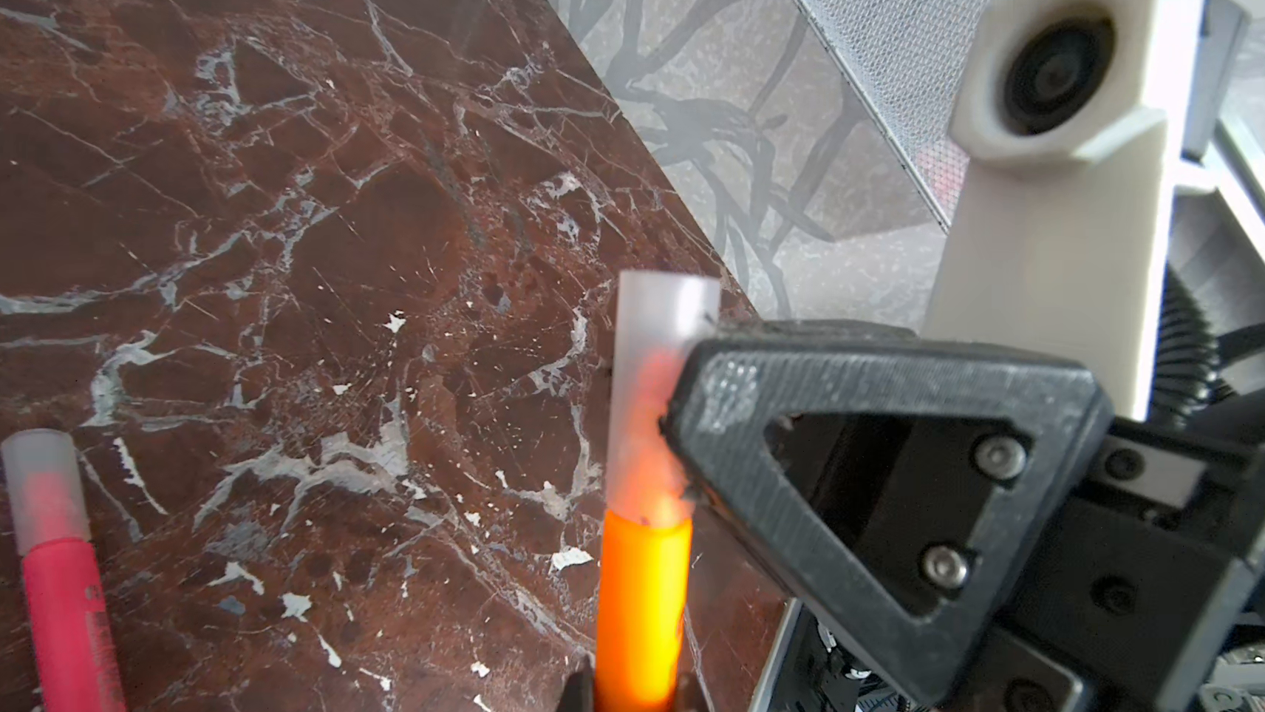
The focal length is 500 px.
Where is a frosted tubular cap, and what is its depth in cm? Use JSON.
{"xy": [658, 407], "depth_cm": 7.3}
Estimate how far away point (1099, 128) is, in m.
0.10
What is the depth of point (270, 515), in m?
0.20
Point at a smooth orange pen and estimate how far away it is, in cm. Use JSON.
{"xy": [639, 653], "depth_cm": 7.7}
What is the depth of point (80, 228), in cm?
20.2
